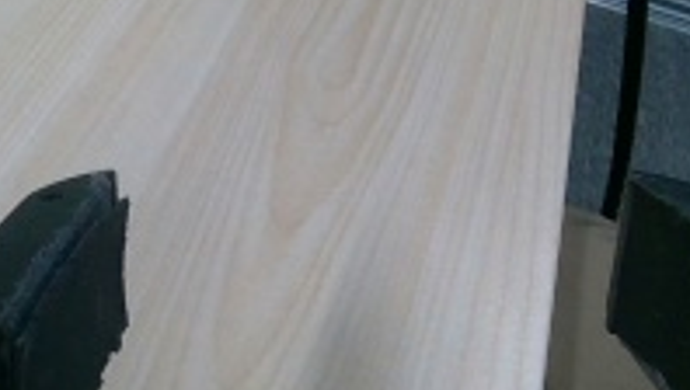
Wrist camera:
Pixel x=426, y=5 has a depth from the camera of 25.0 cm.
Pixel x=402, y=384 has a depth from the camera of 17.2 cm.
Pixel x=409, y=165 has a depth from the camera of 20.9 cm.
